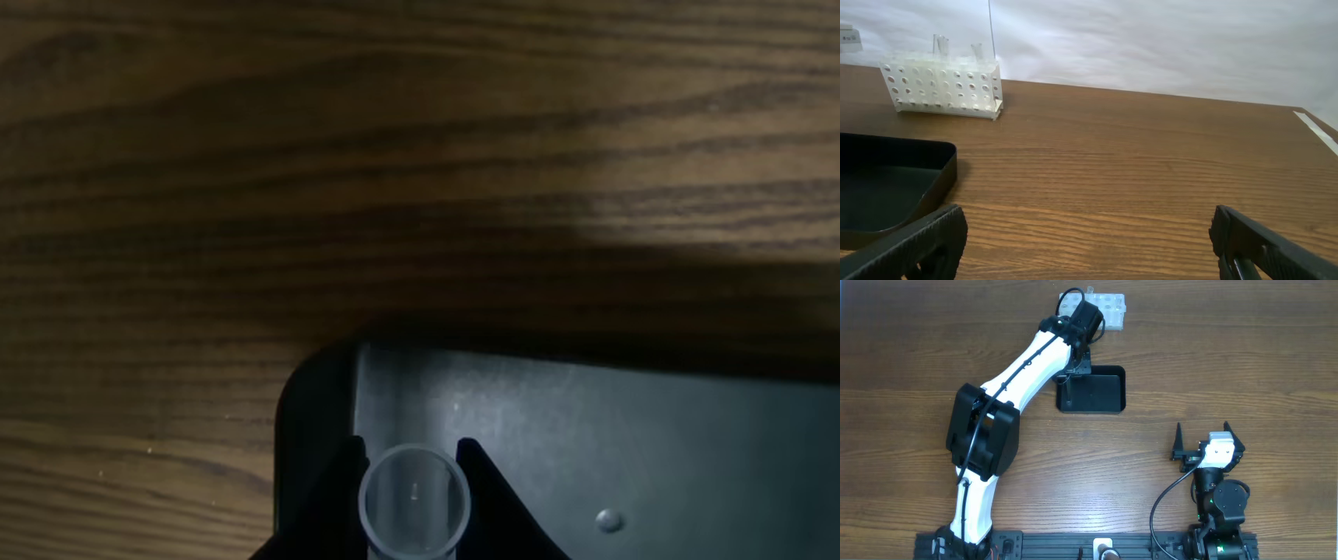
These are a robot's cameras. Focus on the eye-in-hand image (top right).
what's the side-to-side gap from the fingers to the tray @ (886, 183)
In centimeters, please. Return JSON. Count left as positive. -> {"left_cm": 25.3}
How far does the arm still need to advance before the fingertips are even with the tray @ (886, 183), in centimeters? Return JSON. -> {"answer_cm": 17.5}
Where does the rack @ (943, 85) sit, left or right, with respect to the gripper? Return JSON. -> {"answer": "left"}
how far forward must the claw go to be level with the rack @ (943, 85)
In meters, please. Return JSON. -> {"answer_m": 0.343}
